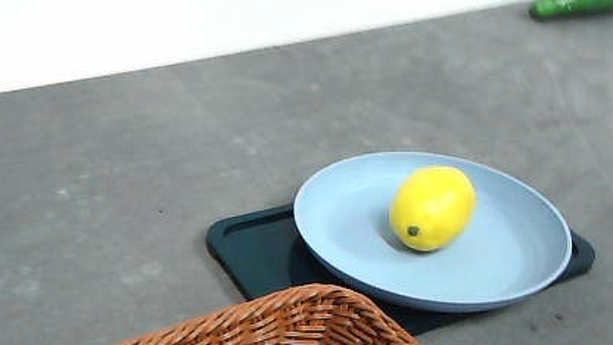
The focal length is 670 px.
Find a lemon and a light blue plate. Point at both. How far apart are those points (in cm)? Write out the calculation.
Lemon: pixel (432, 205), depth ≈ 48.0 cm
Light blue plate: pixel (512, 251), depth ≈ 51.3 cm
Offset across the image ≈ 7.7 cm
Depth offset = 51.3 - 48.0 = 3.3 cm
Straight-line distance = sqrt(offset across the image^2 + depth offset^2) = sqrt(7.7^2 + 3.3^2) = 8.4 cm
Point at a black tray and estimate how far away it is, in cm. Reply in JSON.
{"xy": [260, 246], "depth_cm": 51.7}
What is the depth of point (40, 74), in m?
0.746
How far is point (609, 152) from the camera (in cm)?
65.7
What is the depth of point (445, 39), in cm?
88.7
